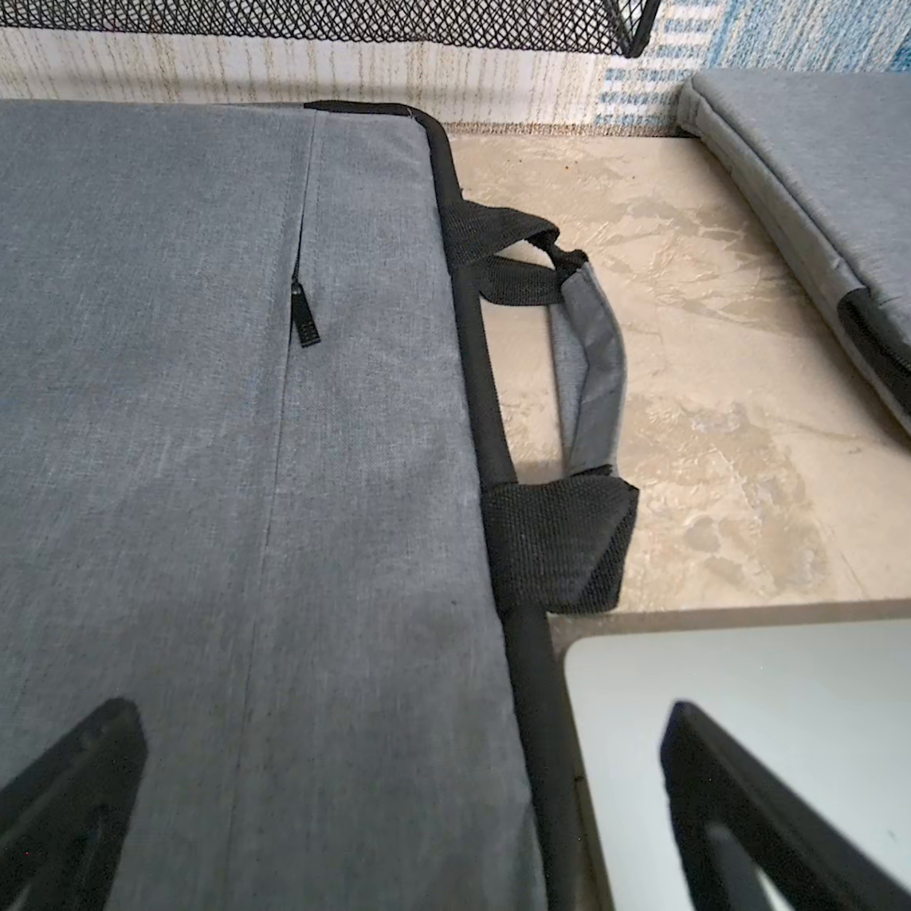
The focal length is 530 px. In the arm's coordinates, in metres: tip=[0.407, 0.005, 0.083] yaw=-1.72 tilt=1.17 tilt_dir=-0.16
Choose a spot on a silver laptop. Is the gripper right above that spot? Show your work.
Silver laptop: at (909, 707)
Where the gripper would land: (406, 774)
Offset right in the image ~ 0.144 m
Offset up in the image ~ 0.017 m
Image right, in the arm's axes = (cos(yaw), sin(yaw)) = (cos(-1.72), sin(-1.72)) = (-0.149, -0.989)
Image up, in the arm's axes = (-sin(yaw), cos(yaw)) = (0.989, -0.149)
Move = offset right * image right + offset up * image up = 0.144 * (-0.149, -0.989) + 0.017 * (0.989, -0.149) = (-0.005, -0.145) m
New position = tip + move = (0.407, 0.005) + (-0.005, -0.145) = (0.402, -0.140) m
Distance to move = sqrt((-0.005)**2 + (-0.145)**2) = 0.145 m
Lined up (within 0.02 m)? 0.145 >= 0.02, so no
